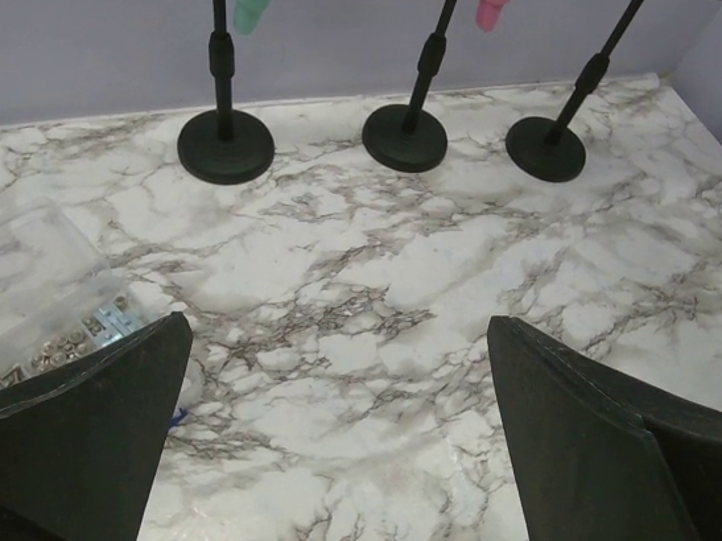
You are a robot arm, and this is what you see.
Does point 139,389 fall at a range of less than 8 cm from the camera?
No
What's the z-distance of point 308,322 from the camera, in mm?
Around 509 mm.
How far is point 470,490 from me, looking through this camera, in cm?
45.1 cm from the camera.
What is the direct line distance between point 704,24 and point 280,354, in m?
I get 0.832 m.
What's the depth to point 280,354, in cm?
Around 48.7 cm.
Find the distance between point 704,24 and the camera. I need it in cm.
I'd estimate 79.8 cm.
